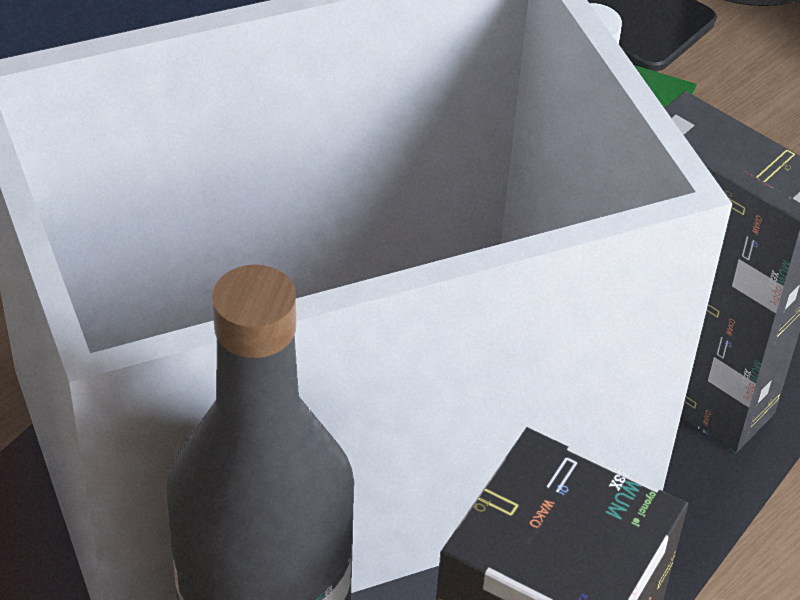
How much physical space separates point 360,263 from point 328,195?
0.064m

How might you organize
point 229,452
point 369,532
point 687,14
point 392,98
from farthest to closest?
point 687,14 > point 392,98 > point 369,532 > point 229,452

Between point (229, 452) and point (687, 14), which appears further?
point (687, 14)

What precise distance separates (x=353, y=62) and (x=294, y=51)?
35mm

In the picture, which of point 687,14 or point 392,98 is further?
point 687,14

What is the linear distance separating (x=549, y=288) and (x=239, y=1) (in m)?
1.519

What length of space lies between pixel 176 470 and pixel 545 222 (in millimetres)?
336

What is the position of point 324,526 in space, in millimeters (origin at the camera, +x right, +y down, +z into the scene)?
(-30, 89, 724)

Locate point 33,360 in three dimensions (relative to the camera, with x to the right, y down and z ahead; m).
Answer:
(-0.175, 0.029, 0.876)

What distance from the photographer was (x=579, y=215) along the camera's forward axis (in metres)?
0.953

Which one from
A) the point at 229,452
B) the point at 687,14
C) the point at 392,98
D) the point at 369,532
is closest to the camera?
the point at 229,452

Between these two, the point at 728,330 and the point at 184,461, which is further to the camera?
the point at 728,330

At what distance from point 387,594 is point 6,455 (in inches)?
8.64

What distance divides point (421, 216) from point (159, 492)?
288 millimetres

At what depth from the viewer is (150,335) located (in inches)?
40.20

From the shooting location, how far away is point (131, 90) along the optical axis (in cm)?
88.7

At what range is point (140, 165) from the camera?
3.035 feet

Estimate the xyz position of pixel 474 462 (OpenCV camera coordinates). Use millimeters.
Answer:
(36, 78, 885)

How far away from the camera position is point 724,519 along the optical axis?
3.175ft

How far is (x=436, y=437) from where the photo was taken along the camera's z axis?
2.813 ft

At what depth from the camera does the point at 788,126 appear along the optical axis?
3.854 ft

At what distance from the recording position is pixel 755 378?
0.949m

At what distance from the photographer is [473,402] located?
33.40 inches
